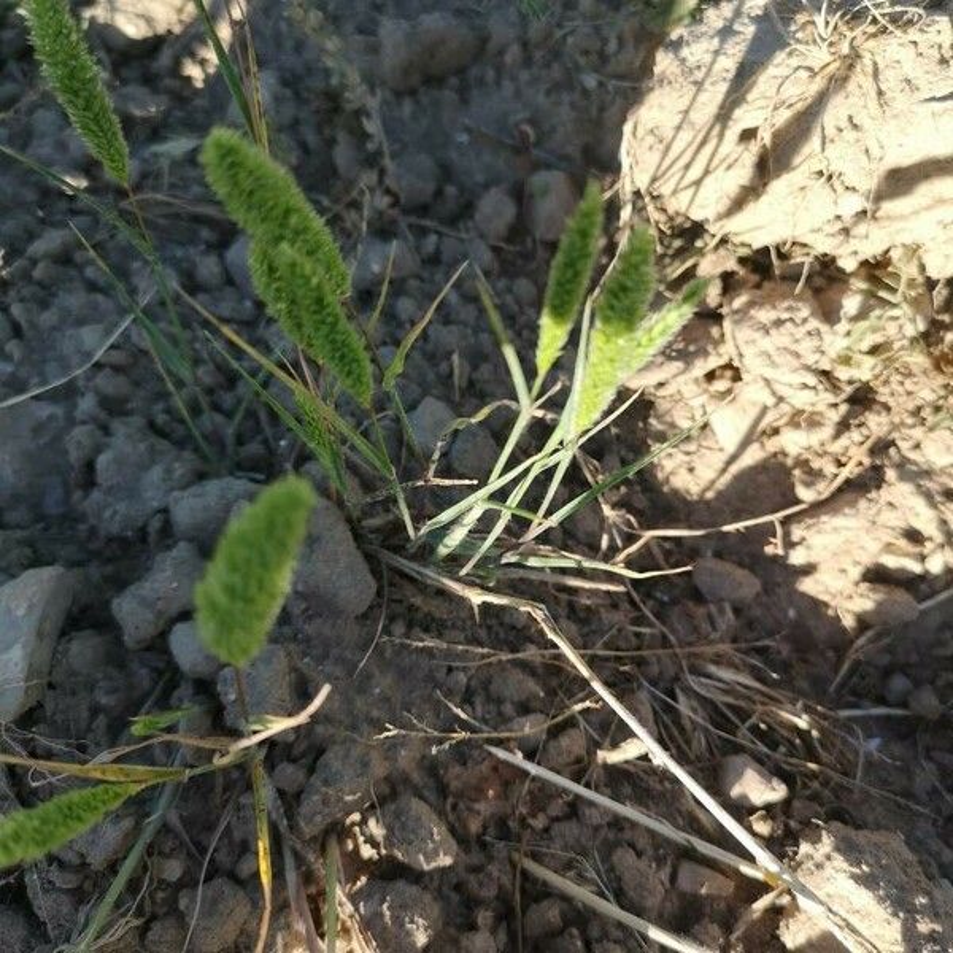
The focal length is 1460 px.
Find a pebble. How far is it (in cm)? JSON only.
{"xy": [158, 596], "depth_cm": 26.5}
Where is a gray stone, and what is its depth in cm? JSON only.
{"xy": [332, 567], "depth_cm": 27.5}
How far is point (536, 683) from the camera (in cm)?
28.5
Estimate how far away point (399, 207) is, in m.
0.34
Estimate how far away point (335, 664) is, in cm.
27.1
